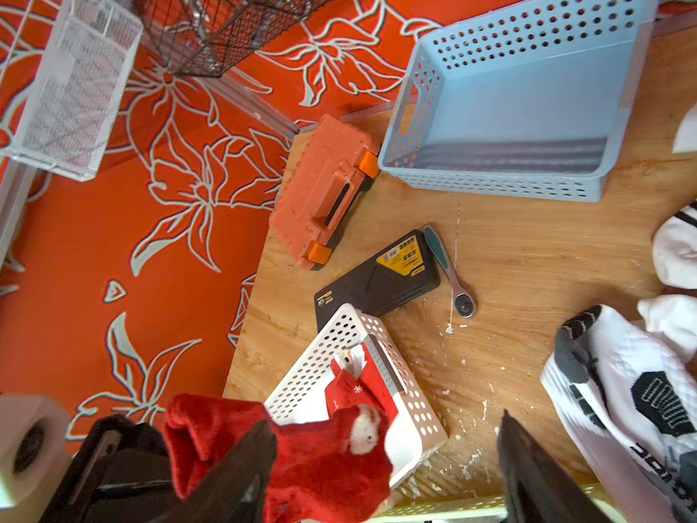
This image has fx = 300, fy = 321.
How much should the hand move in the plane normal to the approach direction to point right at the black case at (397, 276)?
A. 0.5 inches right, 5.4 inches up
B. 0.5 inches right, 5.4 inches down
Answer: B
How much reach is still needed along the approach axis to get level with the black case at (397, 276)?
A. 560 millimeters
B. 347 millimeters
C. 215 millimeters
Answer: B
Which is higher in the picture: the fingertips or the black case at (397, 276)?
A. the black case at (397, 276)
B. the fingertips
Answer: A
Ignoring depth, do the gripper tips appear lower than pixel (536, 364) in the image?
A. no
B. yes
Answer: B
